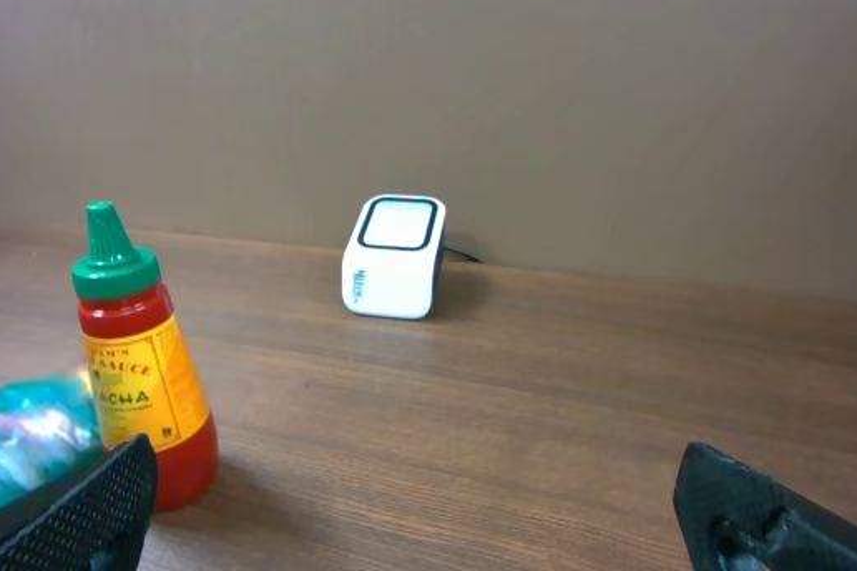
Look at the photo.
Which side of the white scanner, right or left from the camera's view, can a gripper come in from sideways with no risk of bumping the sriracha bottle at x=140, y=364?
right
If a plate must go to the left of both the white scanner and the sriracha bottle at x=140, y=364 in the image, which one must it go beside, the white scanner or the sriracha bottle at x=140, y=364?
the sriracha bottle
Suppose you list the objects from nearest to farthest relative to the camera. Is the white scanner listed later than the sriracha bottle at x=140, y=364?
yes
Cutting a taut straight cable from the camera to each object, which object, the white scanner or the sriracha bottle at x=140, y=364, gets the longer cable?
the white scanner
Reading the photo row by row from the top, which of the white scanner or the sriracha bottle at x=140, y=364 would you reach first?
the white scanner
